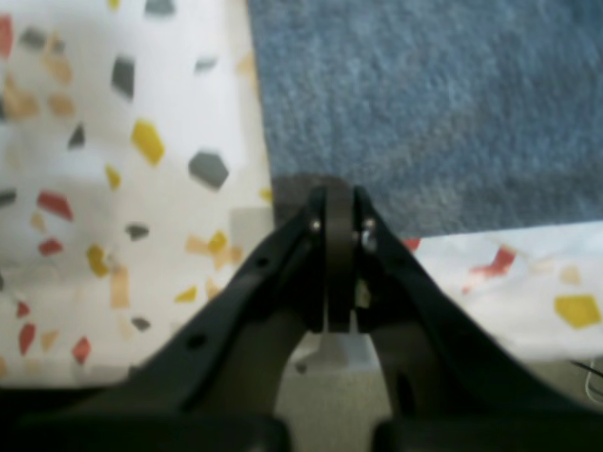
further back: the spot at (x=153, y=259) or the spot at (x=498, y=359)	the spot at (x=153, y=259)
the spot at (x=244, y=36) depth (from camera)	10cm
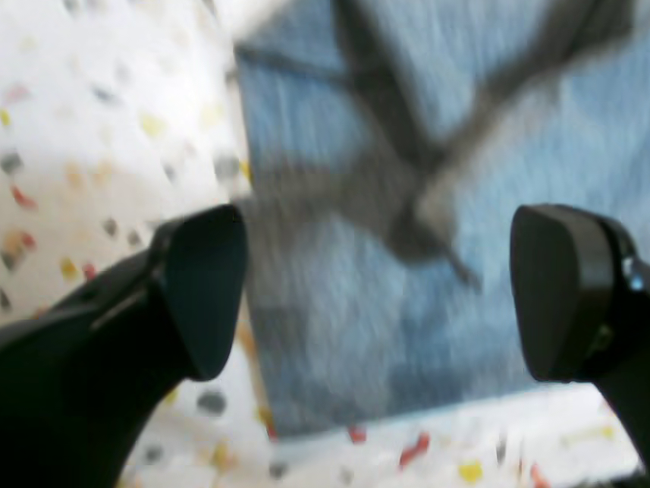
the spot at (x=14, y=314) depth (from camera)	21cm
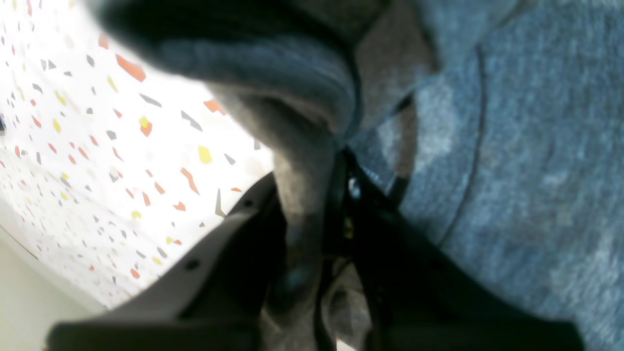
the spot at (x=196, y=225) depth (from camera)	18cm
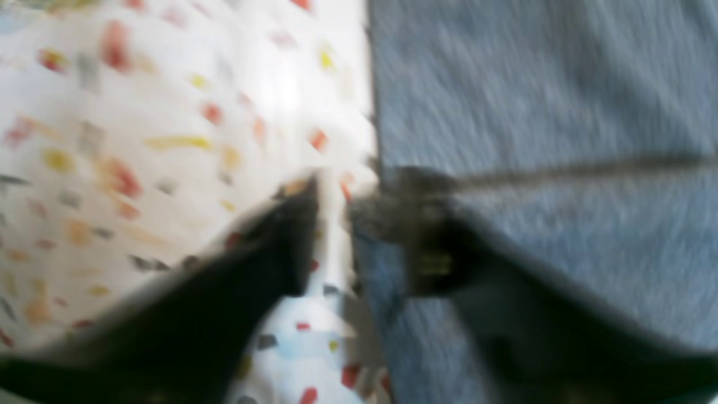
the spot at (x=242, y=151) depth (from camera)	14cm
